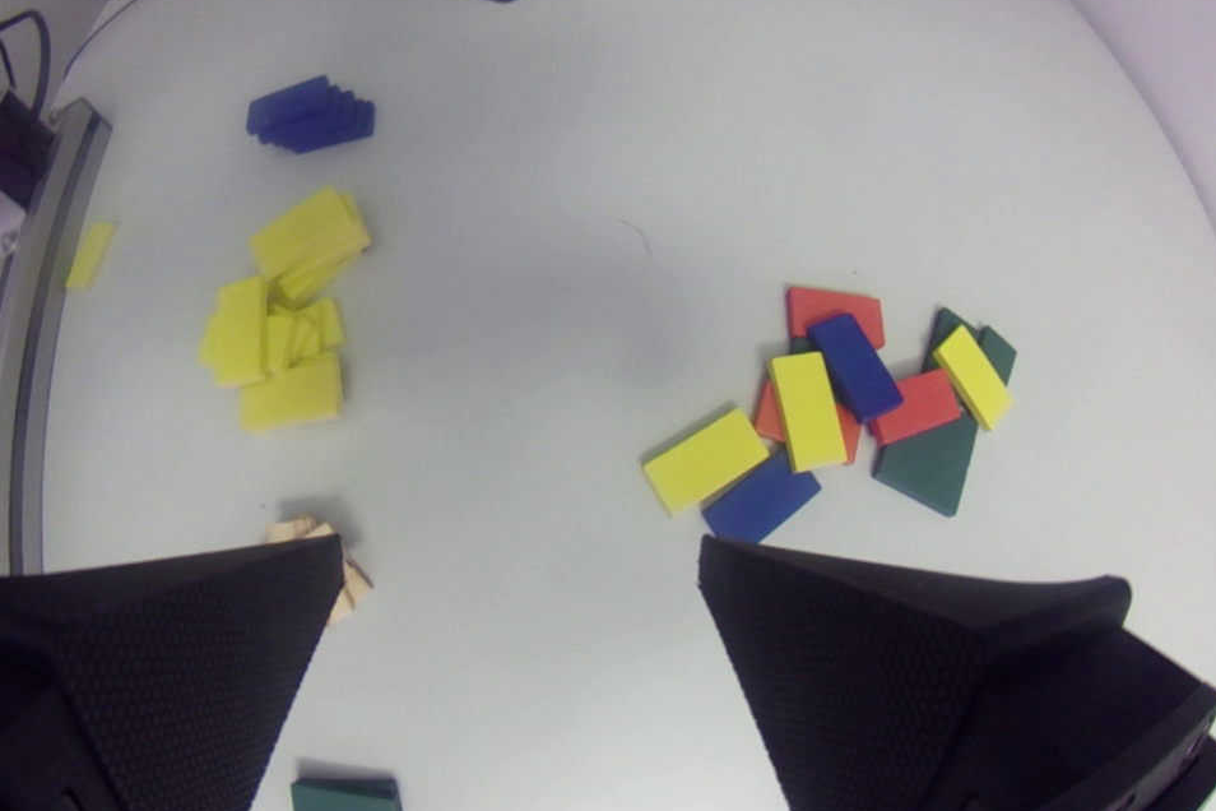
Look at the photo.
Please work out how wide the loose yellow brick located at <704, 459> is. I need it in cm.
About 2.3 cm.
